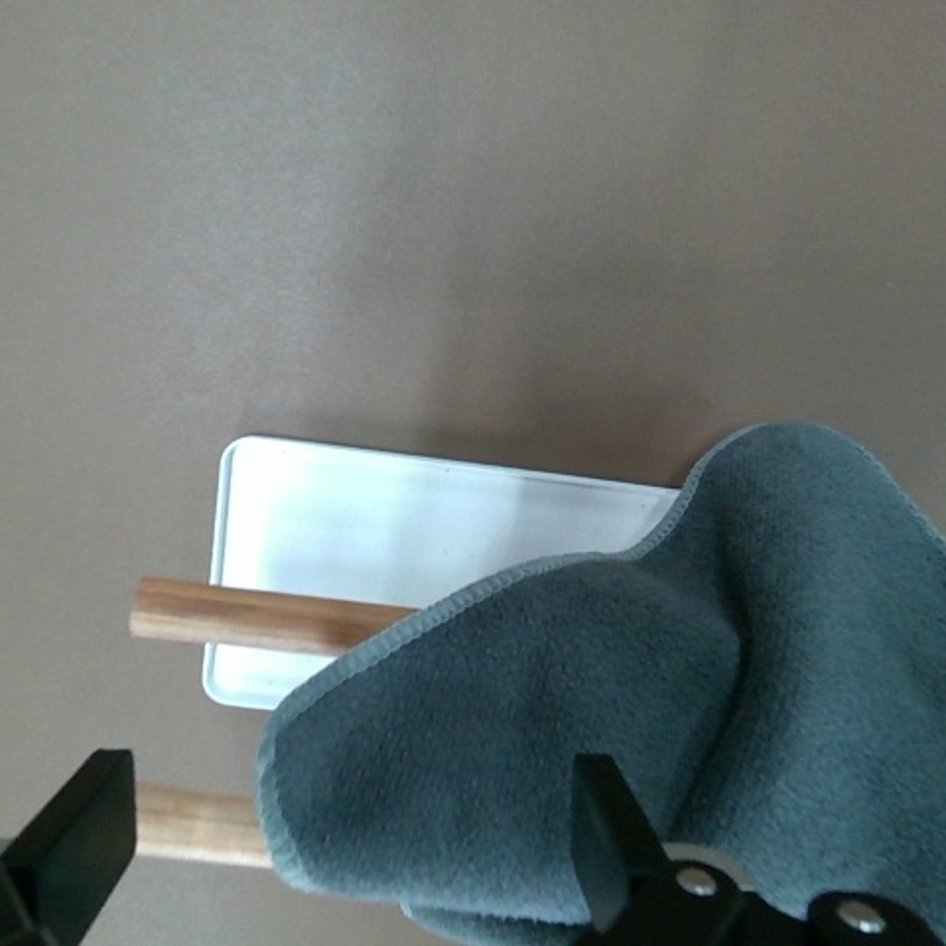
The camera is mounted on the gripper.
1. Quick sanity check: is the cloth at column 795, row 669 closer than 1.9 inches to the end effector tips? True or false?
false
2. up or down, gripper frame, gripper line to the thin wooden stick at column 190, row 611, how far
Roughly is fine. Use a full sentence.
In the gripper frame, the vertical correction needed to align with the thin wooden stick at column 190, row 611 is 1 inch up.
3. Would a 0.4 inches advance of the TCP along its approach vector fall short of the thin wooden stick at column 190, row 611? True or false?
true
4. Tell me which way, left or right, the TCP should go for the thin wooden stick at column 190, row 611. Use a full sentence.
In the photo, the thin wooden stick at column 190, row 611 is found to the left of the gripper.
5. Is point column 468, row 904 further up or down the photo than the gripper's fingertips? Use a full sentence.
In the photo, point column 468, row 904 appears further down.
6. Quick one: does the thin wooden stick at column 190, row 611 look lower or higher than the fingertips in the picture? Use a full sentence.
The thin wooden stick at column 190, row 611 is higher in the picture.
